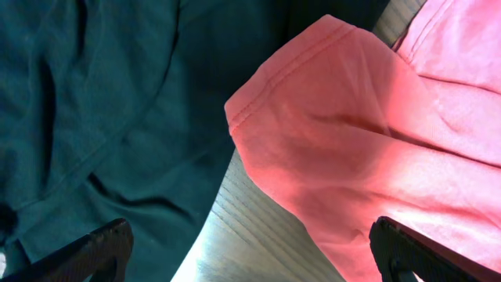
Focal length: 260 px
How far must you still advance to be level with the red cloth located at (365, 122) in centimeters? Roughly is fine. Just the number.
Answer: 12
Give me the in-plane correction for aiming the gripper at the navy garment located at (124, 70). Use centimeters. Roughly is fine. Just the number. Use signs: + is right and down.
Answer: [-9, -4]
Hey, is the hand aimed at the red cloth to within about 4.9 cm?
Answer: No.
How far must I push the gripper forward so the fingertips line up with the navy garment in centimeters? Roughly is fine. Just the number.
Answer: 11
